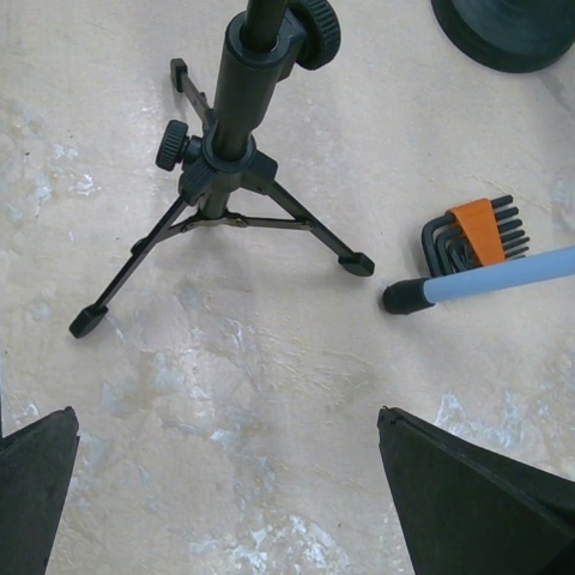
* **the black round-base mic holder located at (513, 35) distance from fingertips:** 34.0 cm.
